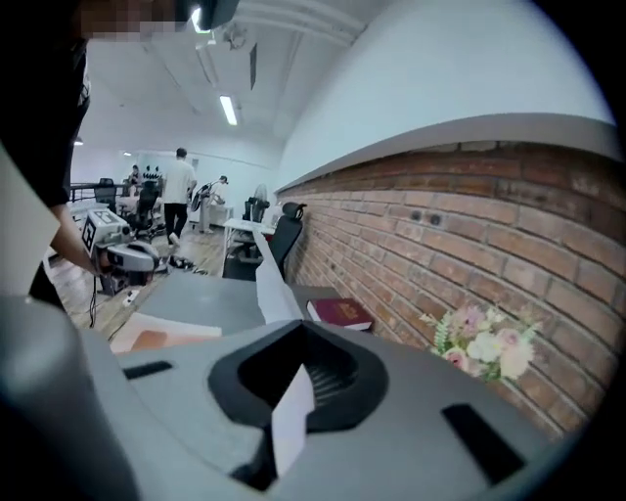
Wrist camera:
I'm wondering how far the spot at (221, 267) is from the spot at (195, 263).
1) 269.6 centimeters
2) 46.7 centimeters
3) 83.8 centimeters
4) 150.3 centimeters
2
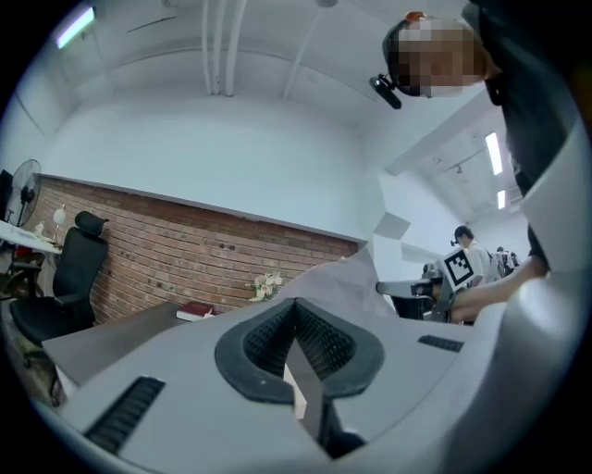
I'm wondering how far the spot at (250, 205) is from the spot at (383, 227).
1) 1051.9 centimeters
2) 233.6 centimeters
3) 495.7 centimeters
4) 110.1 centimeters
4
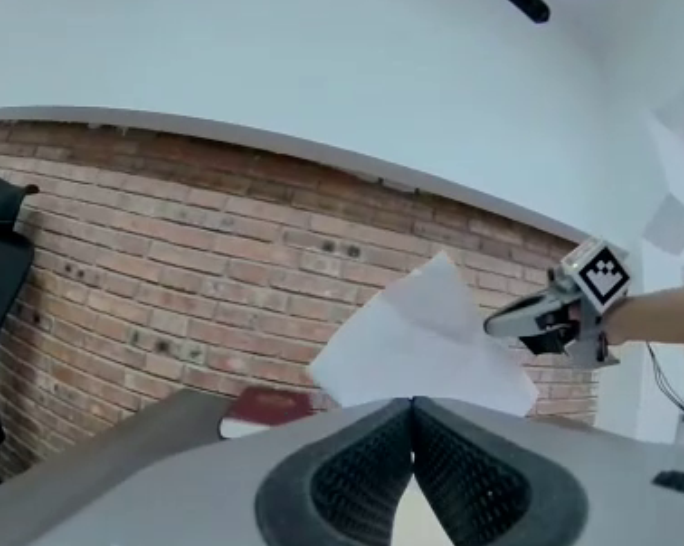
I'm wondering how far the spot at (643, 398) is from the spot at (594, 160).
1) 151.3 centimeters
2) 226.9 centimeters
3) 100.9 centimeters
3
